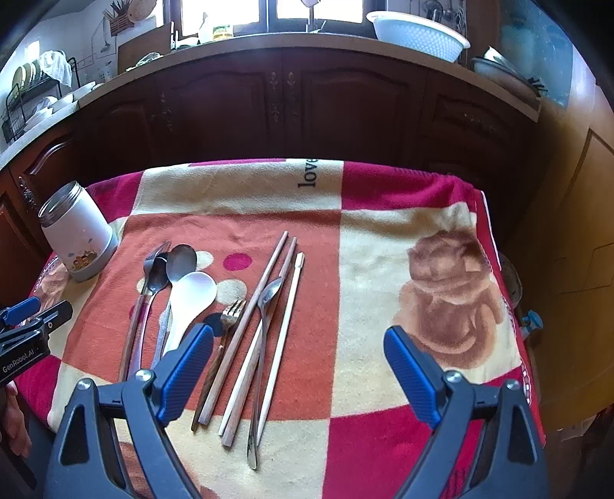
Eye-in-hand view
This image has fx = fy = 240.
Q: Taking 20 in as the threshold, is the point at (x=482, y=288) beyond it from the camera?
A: nope
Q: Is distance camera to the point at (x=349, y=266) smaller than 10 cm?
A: nope
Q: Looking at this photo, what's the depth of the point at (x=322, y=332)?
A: 21.9 cm
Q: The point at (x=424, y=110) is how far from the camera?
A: 51.3 cm
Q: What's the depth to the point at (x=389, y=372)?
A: 18.8 cm
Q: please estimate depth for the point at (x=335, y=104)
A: 54.9 cm
